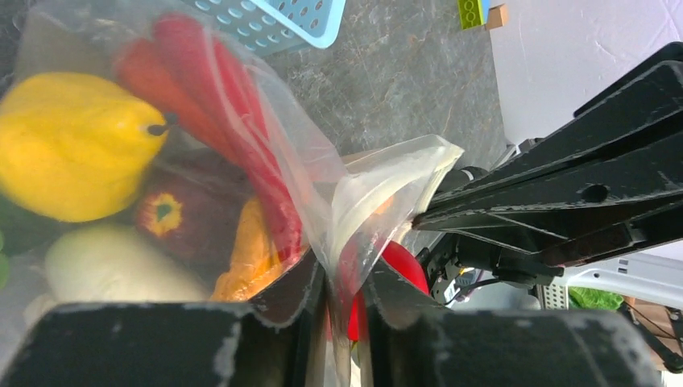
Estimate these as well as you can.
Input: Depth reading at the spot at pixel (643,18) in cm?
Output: 51.1 cm
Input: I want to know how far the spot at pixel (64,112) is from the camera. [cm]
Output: 16.5 cm
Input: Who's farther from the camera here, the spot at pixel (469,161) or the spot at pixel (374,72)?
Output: The spot at pixel (469,161)
